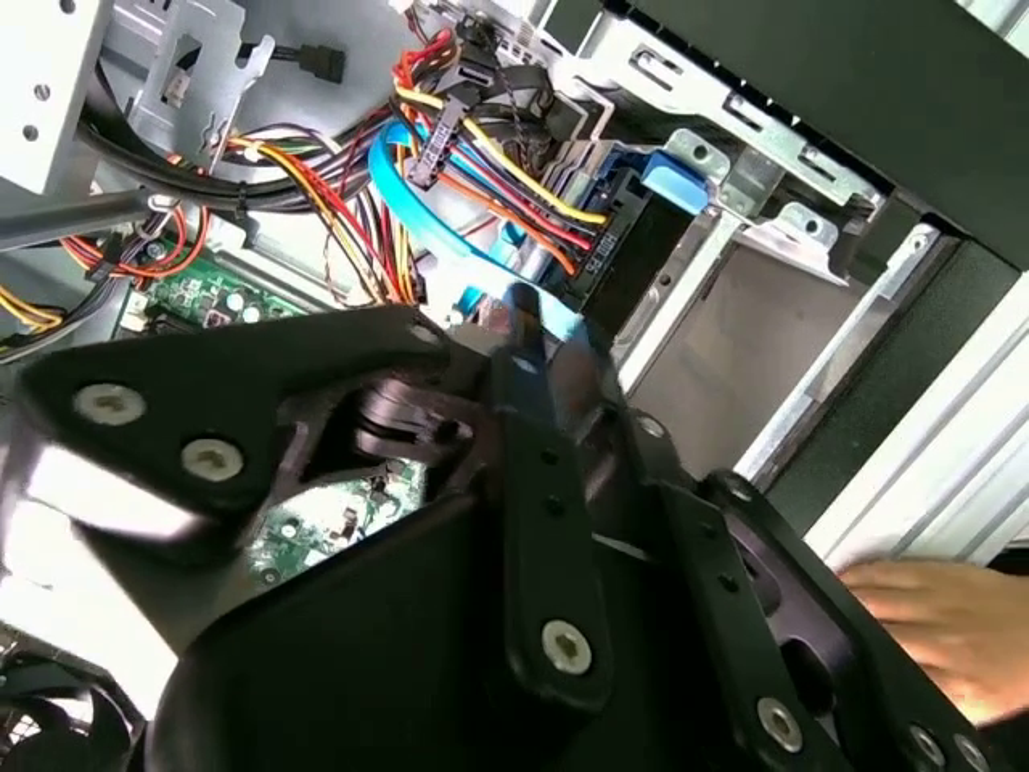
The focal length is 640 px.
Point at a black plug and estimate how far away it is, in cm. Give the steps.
Position in the image: (319, 60)
Edge pixels: (298, 57), (345, 68)
Size in the image = √((345 - 298)² + (68 - 57)²) = 48 px
True size ≈ 2.1 cm
Distance = focal length · true size / size in the image = 640 · 2.1 / 48 = 28.0 cm
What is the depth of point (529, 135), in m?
0.246
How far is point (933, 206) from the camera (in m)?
0.150
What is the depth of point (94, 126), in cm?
20.1
